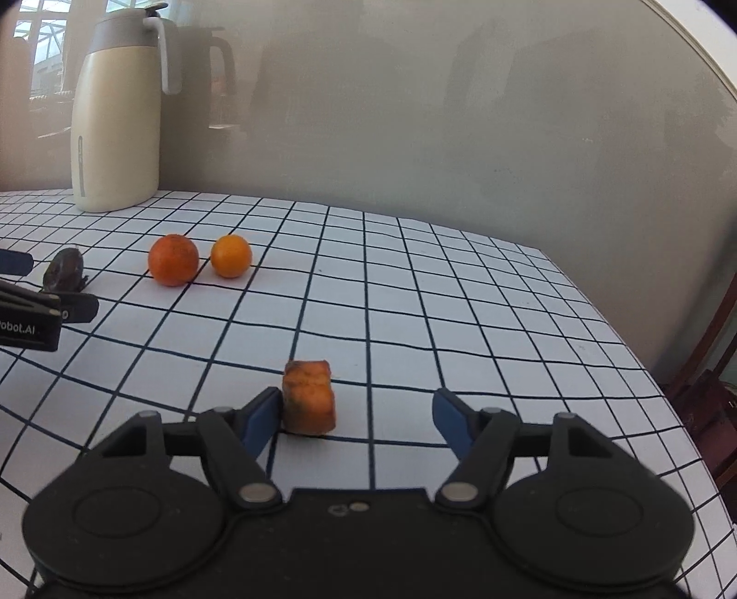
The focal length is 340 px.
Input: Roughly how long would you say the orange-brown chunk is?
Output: ~3.1 centimeters
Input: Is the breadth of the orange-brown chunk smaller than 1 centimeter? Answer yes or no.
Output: no
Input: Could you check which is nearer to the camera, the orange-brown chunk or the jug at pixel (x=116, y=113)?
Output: the orange-brown chunk
